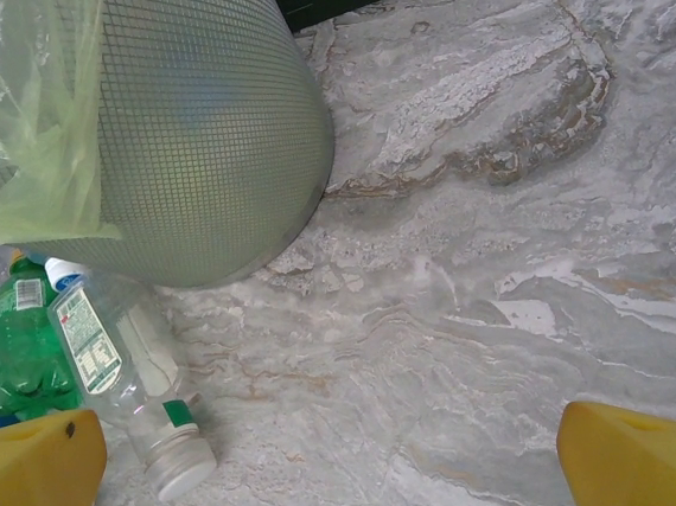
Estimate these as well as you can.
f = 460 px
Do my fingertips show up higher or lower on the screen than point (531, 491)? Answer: higher
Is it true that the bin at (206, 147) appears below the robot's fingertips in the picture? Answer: nope
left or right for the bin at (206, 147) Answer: left
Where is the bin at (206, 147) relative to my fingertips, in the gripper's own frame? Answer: left by 58 mm, then up by 23 mm, then forward by 155 mm
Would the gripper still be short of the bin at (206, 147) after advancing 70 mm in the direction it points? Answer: yep
